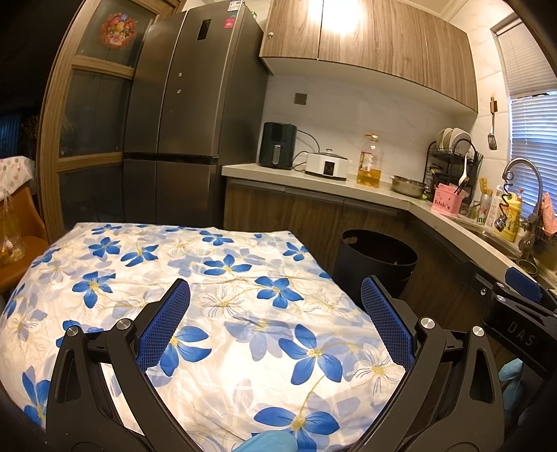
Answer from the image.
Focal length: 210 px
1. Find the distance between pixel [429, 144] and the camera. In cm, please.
That's 124.5 cm.
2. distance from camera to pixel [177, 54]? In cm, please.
79.8 cm or so.
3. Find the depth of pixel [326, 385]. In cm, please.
Maybe 21.4 cm.
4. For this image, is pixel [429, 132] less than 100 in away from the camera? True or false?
true
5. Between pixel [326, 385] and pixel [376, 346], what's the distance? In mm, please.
roughly 116 mm
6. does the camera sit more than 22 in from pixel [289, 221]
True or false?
true
